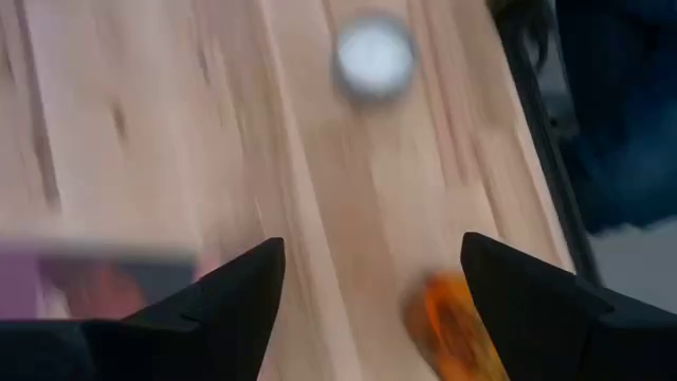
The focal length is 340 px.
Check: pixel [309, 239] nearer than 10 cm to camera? No
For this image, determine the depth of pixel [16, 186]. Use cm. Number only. 23.9
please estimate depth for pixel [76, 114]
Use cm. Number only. 25.0
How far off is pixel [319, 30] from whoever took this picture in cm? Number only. 27.8
